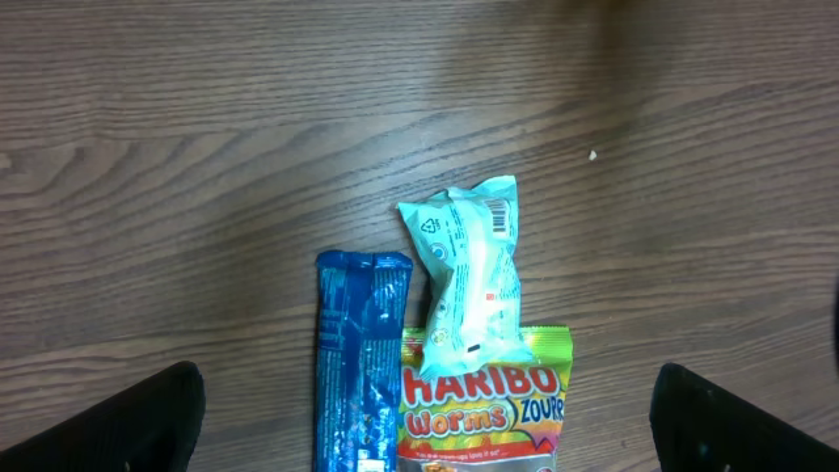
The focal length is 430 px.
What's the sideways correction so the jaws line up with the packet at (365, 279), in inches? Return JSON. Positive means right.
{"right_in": -1.4}
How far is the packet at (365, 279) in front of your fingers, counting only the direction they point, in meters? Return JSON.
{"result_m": 0.162}
